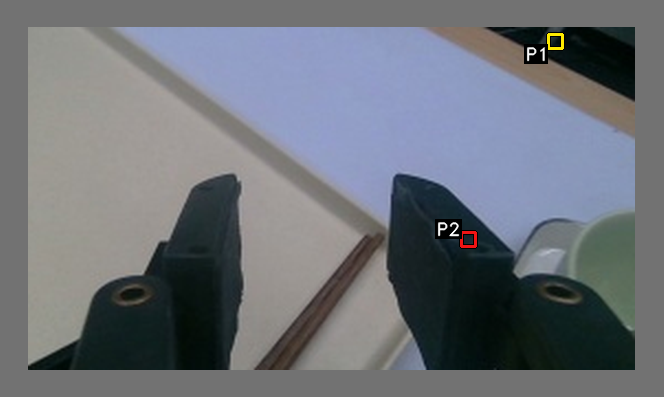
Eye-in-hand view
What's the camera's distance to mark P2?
roughly 77 mm
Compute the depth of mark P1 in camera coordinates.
roughly 1549 mm
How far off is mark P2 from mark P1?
roughly 1688 mm
